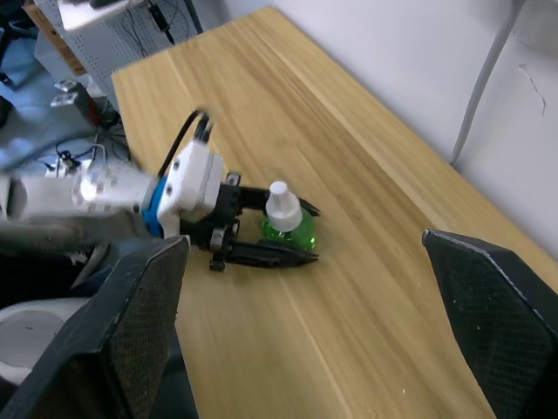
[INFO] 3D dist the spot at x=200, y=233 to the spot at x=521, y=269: 23 cm
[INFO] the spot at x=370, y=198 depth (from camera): 31 cm
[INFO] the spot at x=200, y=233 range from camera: 27 cm
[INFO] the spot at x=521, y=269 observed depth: 7 cm
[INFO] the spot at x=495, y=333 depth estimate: 7 cm
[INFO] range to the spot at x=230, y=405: 24 cm
